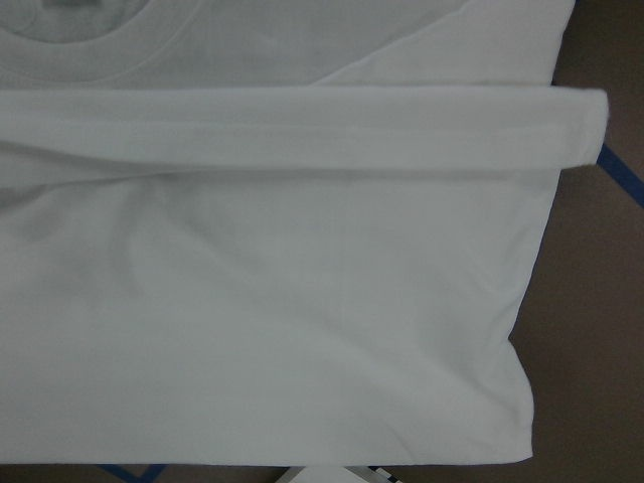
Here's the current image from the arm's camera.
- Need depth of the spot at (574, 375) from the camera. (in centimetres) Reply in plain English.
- Looking through the camera, the spot at (574, 375) is about 32.0 centimetres away.
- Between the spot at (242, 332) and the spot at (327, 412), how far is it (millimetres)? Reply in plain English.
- The distance of the spot at (327, 412) from the spot at (242, 332) is about 82 millimetres.
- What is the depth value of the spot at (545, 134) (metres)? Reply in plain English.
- The spot at (545, 134) appears at a camera distance of 0.265 metres.
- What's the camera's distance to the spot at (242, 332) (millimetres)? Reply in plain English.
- Seen from the camera, the spot at (242, 332) lies at a depth of 307 millimetres.
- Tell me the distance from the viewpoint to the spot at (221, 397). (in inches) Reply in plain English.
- Measured from the camera, the spot at (221, 397) is 12.7 inches away.
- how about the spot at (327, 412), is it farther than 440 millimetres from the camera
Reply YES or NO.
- NO
